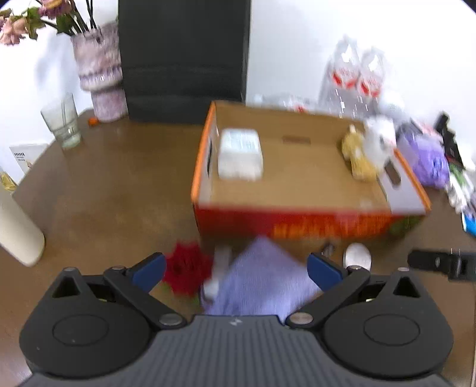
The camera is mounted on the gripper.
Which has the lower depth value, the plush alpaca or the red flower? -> The red flower
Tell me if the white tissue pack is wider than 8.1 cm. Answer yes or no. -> No
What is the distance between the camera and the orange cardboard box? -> 22.9 cm
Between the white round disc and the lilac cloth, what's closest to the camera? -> The lilac cloth
